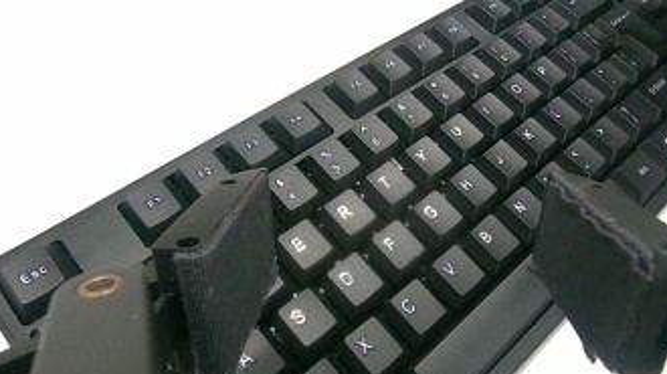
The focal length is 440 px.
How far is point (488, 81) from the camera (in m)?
0.182
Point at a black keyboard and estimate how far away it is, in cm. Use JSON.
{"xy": [526, 89], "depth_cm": 18.2}
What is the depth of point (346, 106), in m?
0.169
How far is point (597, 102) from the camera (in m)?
0.186
